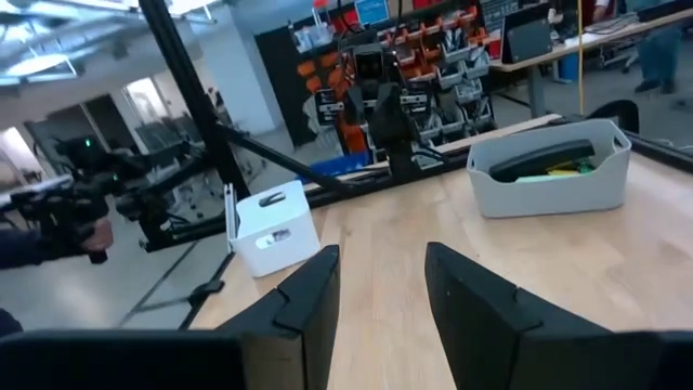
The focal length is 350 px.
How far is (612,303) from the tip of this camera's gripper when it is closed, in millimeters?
331

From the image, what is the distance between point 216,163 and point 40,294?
12.206 ft

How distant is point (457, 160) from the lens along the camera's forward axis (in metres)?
0.721

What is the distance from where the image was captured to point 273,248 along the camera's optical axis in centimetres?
55.4

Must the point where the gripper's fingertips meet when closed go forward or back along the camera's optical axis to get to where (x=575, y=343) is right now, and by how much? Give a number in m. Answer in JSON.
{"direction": "back", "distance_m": 0.064}

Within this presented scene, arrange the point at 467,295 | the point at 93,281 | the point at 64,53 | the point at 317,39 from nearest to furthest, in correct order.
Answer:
the point at 467,295
the point at 317,39
the point at 93,281
the point at 64,53

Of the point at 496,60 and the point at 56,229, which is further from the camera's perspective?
the point at 496,60

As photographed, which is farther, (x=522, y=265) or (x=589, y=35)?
(x=589, y=35)

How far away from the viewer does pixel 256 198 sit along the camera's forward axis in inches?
28.03

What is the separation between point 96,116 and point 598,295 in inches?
206.38

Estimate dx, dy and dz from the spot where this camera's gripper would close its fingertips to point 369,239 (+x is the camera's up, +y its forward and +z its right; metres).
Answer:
(-0.053, 0.466, 0.025)

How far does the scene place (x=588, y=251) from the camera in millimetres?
396

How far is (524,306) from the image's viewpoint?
0.214 feet

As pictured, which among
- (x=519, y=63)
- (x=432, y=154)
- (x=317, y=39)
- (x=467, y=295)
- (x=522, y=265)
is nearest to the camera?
(x=467, y=295)

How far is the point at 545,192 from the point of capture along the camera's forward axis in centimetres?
46.2

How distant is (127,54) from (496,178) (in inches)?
199.70

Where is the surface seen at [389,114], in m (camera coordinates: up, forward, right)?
(0.127, 0.539, 0.063)

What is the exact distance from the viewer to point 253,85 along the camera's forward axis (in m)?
4.675

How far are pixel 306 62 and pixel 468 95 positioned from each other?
4.257 ft

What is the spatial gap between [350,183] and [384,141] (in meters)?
0.125

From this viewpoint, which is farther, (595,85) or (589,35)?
(595,85)

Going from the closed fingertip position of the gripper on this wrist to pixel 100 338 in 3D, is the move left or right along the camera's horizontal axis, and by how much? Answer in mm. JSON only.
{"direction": "left", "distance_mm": 35}

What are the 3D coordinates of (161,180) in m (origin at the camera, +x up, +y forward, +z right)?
(0.038, 0.812, -0.435)

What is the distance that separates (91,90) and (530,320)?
5.493 m

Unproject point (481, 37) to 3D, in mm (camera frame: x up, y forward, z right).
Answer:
(966, 2110, 808)

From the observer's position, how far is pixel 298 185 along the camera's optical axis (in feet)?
2.270

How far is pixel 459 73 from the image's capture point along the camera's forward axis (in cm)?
214.1
